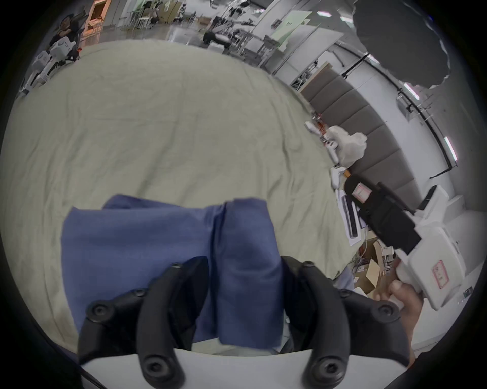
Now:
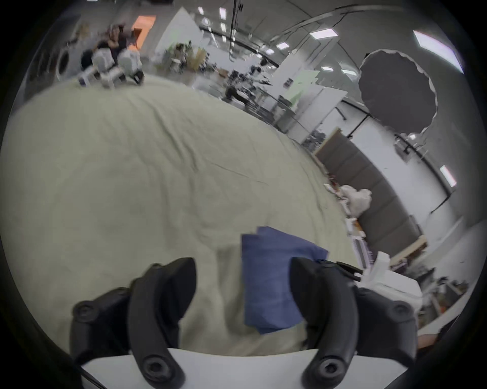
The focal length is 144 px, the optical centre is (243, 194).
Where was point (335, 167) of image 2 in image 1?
[324, 105]
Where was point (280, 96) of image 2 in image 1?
[266, 37]
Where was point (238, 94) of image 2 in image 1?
[217, 37]
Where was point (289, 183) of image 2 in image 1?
[227, 115]
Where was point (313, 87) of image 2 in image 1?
[304, 27]
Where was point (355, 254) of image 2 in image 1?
[342, 215]
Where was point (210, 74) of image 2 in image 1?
[189, 24]
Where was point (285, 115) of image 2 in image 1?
[273, 55]
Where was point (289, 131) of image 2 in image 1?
[278, 71]
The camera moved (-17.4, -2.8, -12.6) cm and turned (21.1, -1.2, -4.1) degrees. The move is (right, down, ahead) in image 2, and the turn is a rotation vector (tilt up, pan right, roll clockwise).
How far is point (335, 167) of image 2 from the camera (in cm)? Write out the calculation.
Same point in image 1: (324, 105)
Lens distortion: too large to triangulate
Depth by eye ≈ 102.6 cm
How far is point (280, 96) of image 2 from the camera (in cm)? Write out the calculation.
Same point in image 1: (266, 37)
Lens distortion: too large to triangulate
Depth by eye ≈ 313.5 cm
